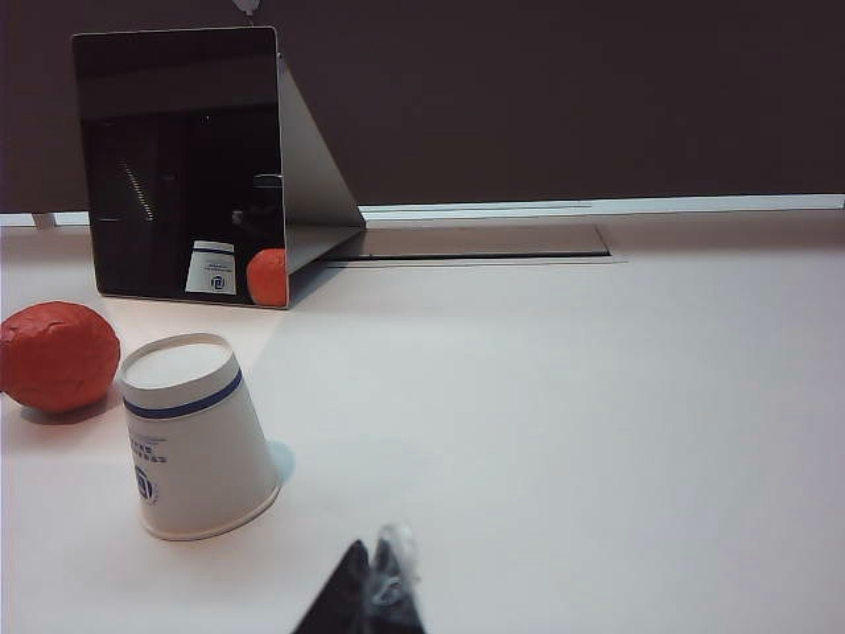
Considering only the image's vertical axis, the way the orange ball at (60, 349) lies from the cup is up.
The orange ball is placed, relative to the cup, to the left in this shot.
